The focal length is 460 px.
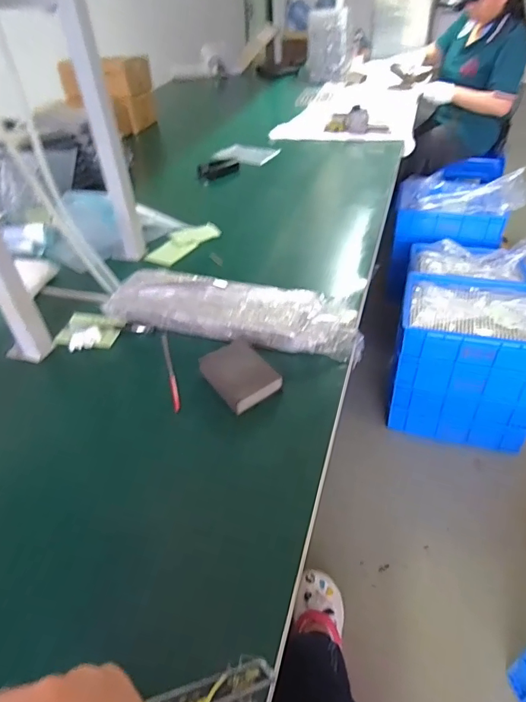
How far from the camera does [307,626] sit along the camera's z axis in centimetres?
93.9

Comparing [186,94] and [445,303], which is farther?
[186,94]

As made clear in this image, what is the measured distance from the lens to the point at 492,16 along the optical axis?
147.9 centimetres

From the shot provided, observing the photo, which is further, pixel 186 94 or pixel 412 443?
pixel 186 94

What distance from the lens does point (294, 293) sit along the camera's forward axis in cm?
68.1

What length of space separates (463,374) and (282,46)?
1.76m

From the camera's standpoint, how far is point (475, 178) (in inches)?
70.01

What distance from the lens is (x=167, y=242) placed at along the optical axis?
0.91 meters

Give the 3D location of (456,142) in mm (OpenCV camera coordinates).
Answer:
(763, -821, 1811)

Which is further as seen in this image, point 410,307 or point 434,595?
point 410,307

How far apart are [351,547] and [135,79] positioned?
151.9 centimetres

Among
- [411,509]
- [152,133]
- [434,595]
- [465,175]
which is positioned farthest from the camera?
[465,175]

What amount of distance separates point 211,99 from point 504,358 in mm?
1722

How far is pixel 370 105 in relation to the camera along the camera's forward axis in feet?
5.10

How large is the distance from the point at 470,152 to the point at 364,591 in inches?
64.43

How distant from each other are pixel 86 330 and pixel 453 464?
3.456ft

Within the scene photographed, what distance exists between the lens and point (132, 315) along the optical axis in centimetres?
69.8

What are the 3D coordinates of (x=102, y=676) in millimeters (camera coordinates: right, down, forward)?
(-73, 149, 210)

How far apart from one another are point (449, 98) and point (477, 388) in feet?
3.47

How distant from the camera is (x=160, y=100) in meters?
1.96

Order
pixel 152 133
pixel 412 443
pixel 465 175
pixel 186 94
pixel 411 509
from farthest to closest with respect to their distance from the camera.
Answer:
pixel 186 94
pixel 465 175
pixel 152 133
pixel 412 443
pixel 411 509

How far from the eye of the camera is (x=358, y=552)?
3.763 feet

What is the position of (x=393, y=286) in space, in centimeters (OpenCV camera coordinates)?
(49.0, -24.1, 172.3)
